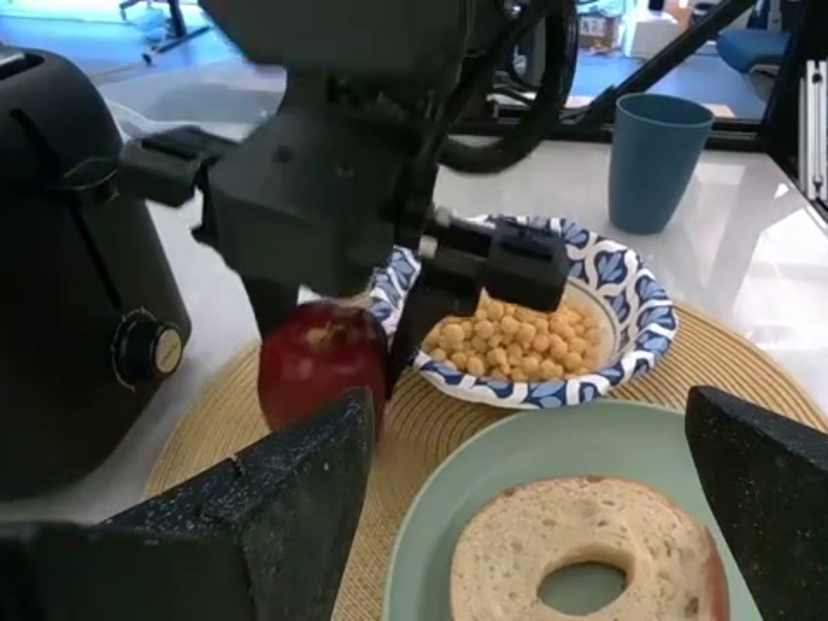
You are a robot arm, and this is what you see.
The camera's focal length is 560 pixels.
To reach the bowl at (616, 290), the hand has to go right.
The bowl at (616, 290) appears at a camera distance of 379 millimeters.
Relative to the jaws, the side-to-side position of the tan bagel at (558, 523) is 23 millimeters right.
Measured along the approach axis, the fingertips are short of the tan bagel at (558, 523) by 101 millimeters.
